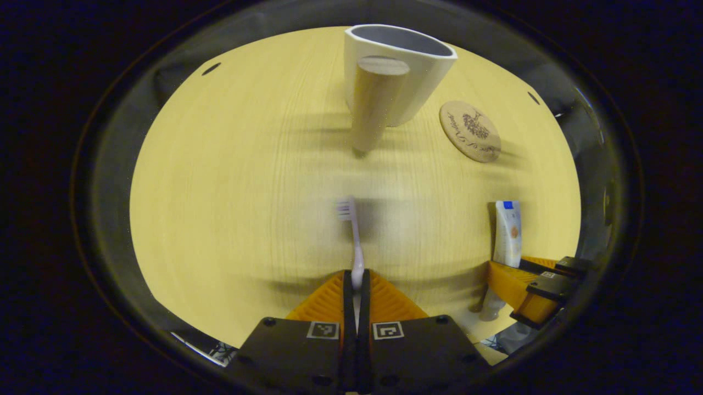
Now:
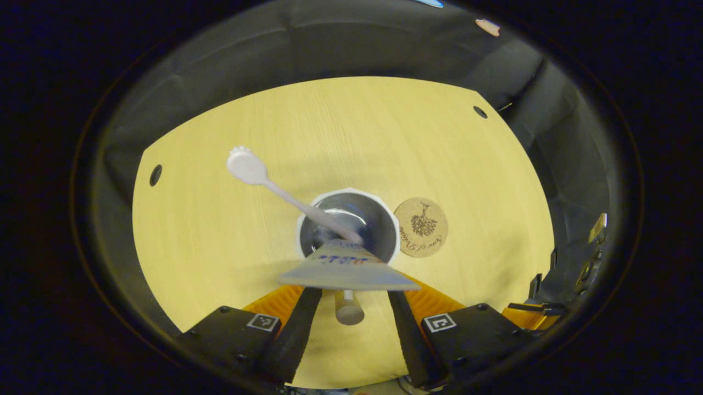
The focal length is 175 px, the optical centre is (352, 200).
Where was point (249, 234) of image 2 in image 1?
[294, 83]
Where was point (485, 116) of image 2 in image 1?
[538, 103]
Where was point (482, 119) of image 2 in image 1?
[536, 103]
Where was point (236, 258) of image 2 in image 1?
[267, 100]
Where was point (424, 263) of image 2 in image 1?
[473, 162]
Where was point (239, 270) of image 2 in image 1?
[261, 111]
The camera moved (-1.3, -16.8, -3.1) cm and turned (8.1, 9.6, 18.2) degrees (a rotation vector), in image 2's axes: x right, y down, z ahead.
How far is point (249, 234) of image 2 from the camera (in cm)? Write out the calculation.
Same point in image 1: (294, 83)
Lens distortion: too large to triangulate
Depth: about 20.8 cm
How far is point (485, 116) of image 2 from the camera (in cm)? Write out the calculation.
Same point in image 1: (538, 103)
Lens distortion: too large to triangulate
Depth: about 34.8 cm
